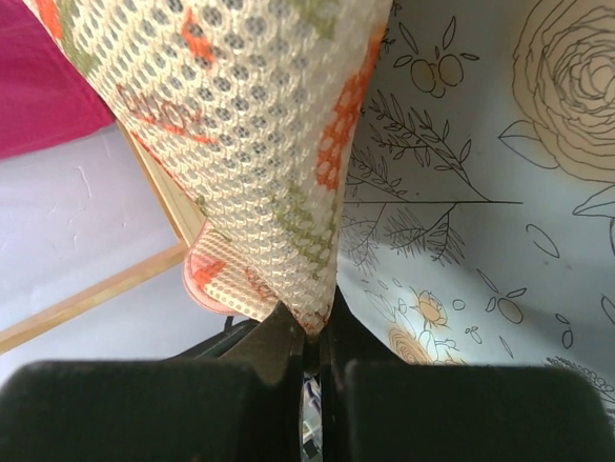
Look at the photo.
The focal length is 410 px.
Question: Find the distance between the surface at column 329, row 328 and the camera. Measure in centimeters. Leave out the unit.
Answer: 9.7

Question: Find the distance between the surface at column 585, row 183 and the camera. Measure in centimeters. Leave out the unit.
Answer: 8.7

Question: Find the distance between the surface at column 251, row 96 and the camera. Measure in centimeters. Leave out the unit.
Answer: 6.0

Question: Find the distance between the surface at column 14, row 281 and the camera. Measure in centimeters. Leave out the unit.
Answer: 70.8

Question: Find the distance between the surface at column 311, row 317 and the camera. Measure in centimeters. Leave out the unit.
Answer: 10.0

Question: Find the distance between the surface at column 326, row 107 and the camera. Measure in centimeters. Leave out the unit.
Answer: 6.5

